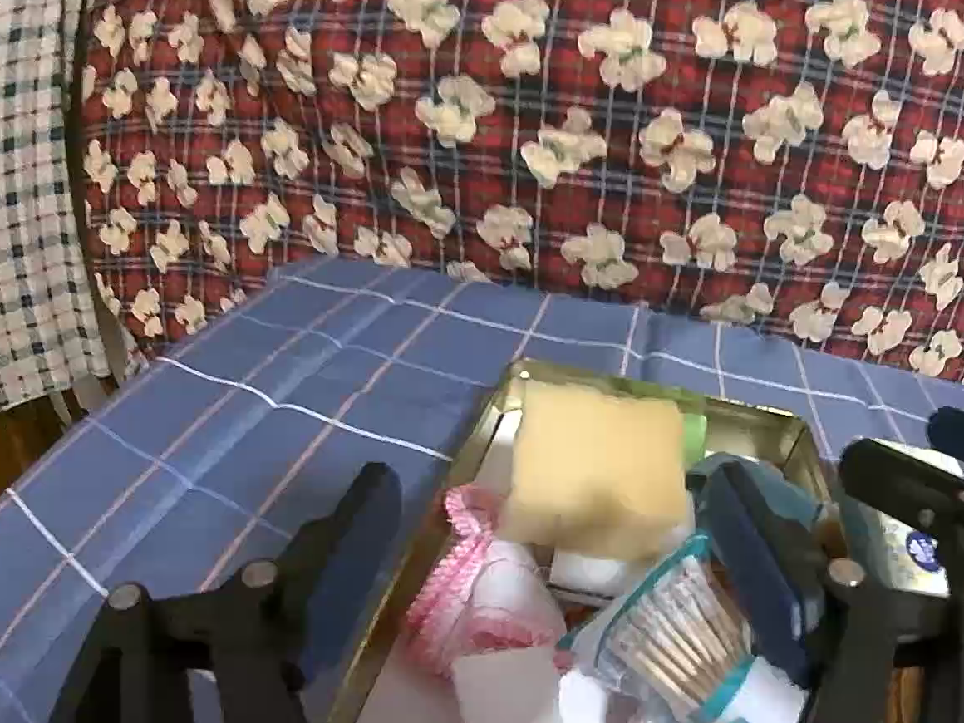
Which 3D move takes the gold tin tray at [484, 427] to the blue checked bed cover at [234, 402], stated as camera left/right, up/down and forward/back distances?
A) left 18.5 centimetres; up 0.4 centimetres; forward 2.9 centimetres
B) right 18.5 centimetres; up 0.4 centimetres; forward 2.9 centimetres
A
Benchmarked against the blue checked bed cover at [234, 402], is the yellow sponge farther or closer from the viewer's standpoint?
A) farther
B) closer
B
Left or right: which way does the yellow sponge travel to reach the blue checked bed cover at [234, 402] in this shot?
A) left
B) right
A
Can you confirm whether the yellow sponge is narrower than 3.5 centimetres?
A) No
B) Yes
A
